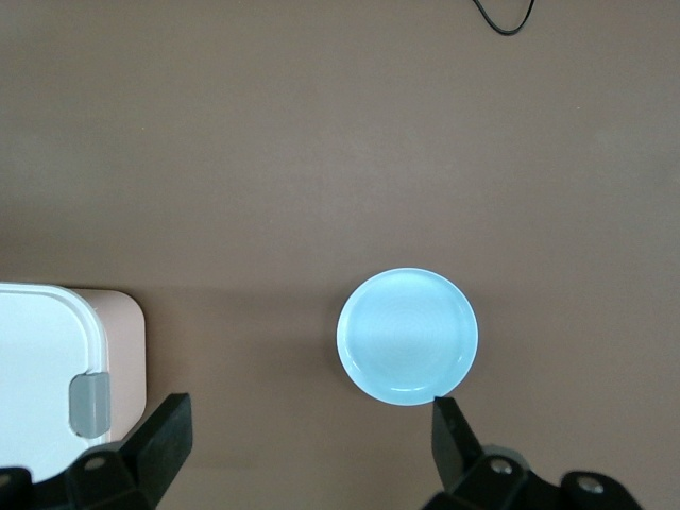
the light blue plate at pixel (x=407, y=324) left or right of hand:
Right.
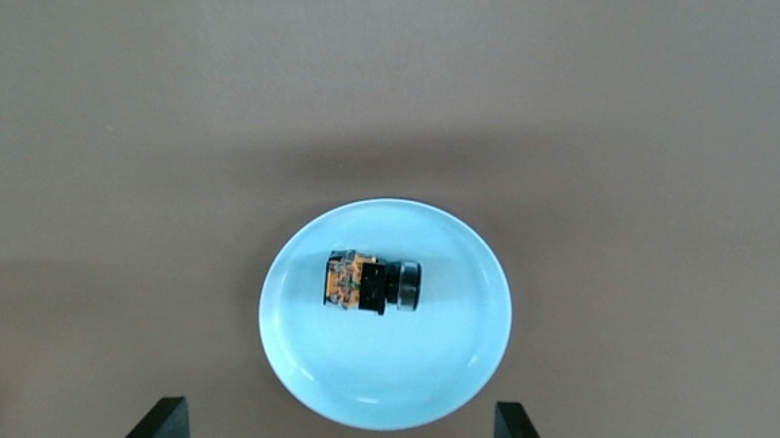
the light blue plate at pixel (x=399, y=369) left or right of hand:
Right.
